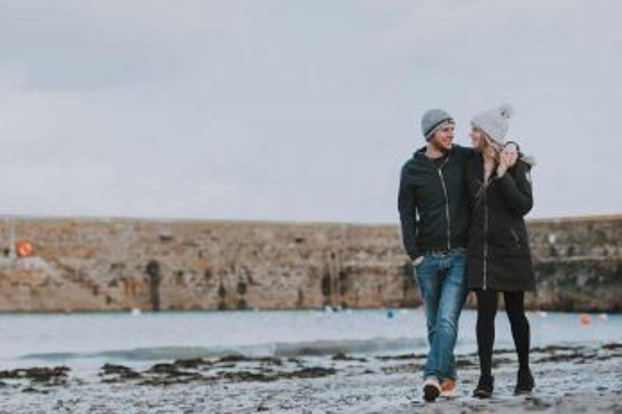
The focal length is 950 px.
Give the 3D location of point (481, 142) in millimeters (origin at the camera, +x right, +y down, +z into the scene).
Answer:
(1105, -420, 6332)

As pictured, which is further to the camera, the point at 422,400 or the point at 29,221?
the point at 29,221

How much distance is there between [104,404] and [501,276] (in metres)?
3.75

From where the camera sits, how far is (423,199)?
6513mm

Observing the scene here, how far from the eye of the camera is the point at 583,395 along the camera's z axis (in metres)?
6.27

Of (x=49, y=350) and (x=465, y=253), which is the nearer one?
(x=465, y=253)

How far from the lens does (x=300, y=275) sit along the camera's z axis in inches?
1275

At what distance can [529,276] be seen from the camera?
20.8 feet

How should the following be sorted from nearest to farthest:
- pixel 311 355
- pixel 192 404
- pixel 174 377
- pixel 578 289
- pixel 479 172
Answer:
pixel 479 172, pixel 192 404, pixel 174 377, pixel 311 355, pixel 578 289

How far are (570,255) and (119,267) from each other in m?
13.6

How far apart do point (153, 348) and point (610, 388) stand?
10811 mm

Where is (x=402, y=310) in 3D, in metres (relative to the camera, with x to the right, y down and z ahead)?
(3.15, 3.61, 33.37)

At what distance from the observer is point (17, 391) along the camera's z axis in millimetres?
9590

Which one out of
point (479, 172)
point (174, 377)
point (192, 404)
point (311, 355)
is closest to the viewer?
point (479, 172)

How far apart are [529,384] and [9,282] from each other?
23027 millimetres

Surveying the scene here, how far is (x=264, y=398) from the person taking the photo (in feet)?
26.7

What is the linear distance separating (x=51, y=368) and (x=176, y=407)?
18.8 feet

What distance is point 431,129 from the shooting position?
253 inches

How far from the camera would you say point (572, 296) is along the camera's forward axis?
2781 cm

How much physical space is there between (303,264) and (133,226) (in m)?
6.16

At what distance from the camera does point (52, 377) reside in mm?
11419

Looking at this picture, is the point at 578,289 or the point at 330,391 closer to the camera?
the point at 330,391

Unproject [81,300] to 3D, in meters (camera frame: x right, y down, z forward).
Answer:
(-7.04, 2.86, 28.75)
